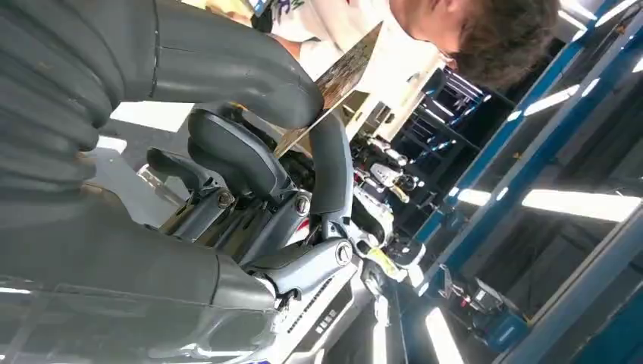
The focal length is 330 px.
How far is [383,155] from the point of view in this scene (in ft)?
14.165

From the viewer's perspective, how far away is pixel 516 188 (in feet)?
12.587

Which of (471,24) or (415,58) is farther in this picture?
(415,58)

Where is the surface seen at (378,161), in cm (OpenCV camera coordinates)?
(75.5, -30.3, 435.4)

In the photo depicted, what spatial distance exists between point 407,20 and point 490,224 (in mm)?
3754

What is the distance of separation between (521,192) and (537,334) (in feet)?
7.450

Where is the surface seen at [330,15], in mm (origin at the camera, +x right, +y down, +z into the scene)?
(25, -458, 883)

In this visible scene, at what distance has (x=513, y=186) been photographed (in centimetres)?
382.7

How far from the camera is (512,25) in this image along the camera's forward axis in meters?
0.559

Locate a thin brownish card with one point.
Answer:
[342, 76]

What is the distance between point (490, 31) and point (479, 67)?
0.070 meters

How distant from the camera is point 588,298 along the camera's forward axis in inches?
77.33

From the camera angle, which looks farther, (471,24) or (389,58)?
(389,58)

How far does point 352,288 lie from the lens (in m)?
7.387

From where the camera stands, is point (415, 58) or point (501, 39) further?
point (415, 58)

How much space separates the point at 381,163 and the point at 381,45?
358.0 cm

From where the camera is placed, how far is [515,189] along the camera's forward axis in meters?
3.839

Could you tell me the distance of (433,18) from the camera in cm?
65.3
